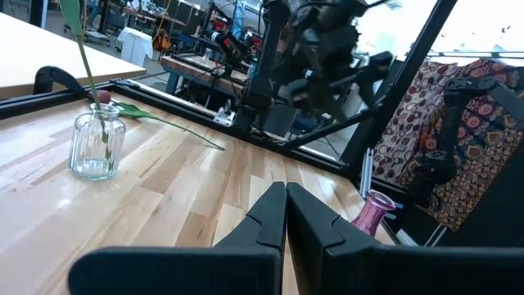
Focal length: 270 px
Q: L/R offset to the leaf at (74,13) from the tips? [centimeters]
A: 22.0 left
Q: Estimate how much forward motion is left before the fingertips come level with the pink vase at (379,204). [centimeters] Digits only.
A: 12.8
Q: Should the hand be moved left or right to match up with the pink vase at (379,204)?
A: right
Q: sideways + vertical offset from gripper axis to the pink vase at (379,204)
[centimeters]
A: 10.3 right and 8.3 down
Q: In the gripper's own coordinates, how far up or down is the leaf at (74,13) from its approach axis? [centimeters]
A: 9.7 up
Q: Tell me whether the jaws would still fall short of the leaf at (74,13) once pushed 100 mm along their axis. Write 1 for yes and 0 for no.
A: 1
